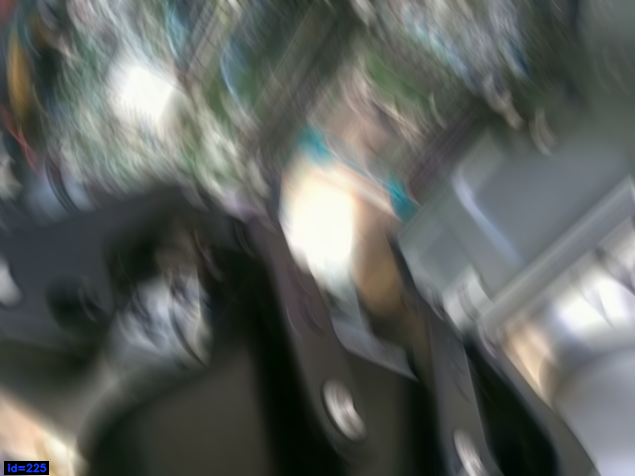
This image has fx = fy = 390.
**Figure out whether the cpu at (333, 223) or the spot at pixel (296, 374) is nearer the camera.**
the spot at pixel (296, 374)

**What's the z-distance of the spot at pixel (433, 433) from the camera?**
3 inches

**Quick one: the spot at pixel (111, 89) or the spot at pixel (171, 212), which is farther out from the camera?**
the spot at pixel (111, 89)

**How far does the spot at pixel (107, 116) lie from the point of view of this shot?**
12 inches

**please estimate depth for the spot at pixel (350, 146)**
13 inches

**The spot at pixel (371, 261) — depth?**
6 inches

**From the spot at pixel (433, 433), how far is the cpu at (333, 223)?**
3 inches

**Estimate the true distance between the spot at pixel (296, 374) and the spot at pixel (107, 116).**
12 inches

